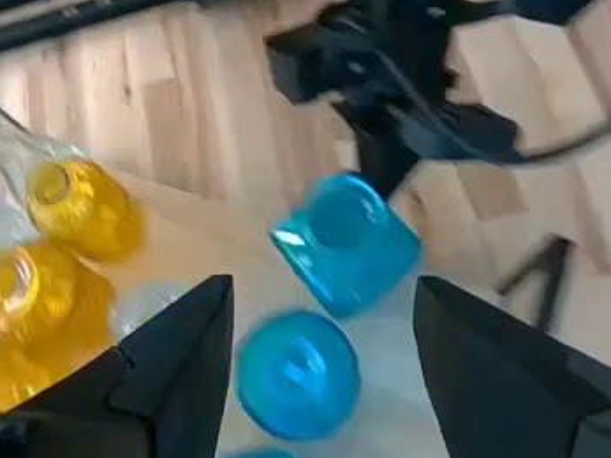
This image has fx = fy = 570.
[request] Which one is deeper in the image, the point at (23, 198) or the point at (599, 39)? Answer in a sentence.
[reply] Between the point at (599, 39) and the point at (23, 198), the one lying at greater depth is the point at (599, 39).
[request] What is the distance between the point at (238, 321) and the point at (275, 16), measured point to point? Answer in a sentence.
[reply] In the real scene, the point at (238, 321) and the point at (275, 16) are separated by 31 centimetres, point to point.
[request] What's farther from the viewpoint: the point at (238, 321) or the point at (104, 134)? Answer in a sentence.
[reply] In terms of distance to the camera, between the point at (238, 321) and the point at (104, 134) the larger belongs to the point at (104, 134).
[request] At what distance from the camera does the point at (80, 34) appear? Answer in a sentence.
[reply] The point at (80, 34) sits 57 centimetres from the camera.
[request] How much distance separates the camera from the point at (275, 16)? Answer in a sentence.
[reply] The z-distance from the camera to the point at (275, 16) is 55 centimetres.
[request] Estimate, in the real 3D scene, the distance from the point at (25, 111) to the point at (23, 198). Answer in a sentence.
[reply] The Euclidean distance from the point at (25, 111) to the point at (23, 198) measures 22 centimetres.
